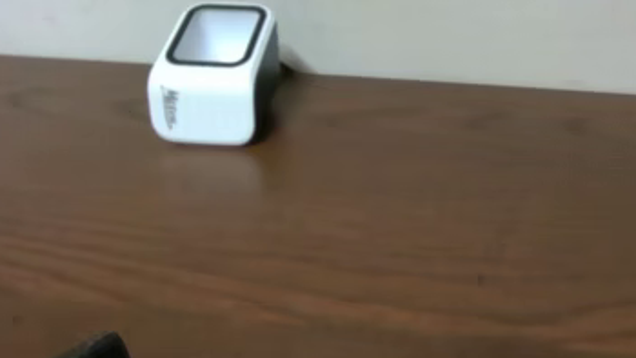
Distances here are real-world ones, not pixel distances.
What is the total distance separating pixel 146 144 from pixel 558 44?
388 mm

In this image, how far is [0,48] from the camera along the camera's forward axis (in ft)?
2.350

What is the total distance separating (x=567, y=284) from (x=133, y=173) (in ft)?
1.075

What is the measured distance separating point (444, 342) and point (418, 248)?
7.9 cm

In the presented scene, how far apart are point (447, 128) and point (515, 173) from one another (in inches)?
3.46

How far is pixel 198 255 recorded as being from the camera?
0.388 meters

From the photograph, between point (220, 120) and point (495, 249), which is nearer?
point (495, 249)

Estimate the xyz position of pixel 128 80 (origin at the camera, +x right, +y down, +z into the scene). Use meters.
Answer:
(-0.189, -0.101, 0.635)

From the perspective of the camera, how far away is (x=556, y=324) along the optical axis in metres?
0.311

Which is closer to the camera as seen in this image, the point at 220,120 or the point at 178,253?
the point at 178,253

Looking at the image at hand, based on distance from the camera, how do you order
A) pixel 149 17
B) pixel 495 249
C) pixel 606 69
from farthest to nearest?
pixel 149 17, pixel 606 69, pixel 495 249

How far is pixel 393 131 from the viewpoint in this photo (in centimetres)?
50.9

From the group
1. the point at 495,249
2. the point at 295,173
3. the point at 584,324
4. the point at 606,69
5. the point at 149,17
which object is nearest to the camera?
the point at 584,324

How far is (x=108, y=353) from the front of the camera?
9.5 cm

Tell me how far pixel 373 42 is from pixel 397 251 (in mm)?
287

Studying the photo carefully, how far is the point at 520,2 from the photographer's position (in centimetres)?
53.2

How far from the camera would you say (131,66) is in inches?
26.35

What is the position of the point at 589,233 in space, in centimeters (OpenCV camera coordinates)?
(18.2, 3.7, 37.3)

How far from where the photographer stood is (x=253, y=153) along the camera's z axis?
0.493 meters

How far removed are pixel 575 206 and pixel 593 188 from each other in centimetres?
3.2

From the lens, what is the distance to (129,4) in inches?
25.40

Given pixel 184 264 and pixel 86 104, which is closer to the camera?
pixel 184 264

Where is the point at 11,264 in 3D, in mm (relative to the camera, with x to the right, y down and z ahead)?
(-183, 52, 394)
